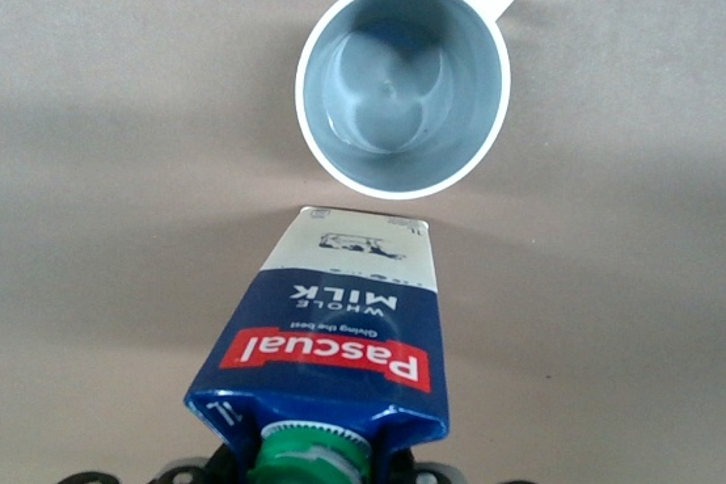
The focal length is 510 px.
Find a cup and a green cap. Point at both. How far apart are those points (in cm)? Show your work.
Cup: pixel (404, 80), depth ≈ 28.2 cm
Green cap: pixel (311, 474), depth ≈ 11.0 cm
Difference across the image ≈ 15.2 cm
Depth difference = 28.2 - 11.0 = 17.2 cm
Total distance = sqrt(difference across the image^2 + depth difference^2) = sqrt(15.2^2 + 17.2^2) = 23.0 cm
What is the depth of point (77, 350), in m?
0.342
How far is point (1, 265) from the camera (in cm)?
32.2
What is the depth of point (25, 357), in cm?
34.4
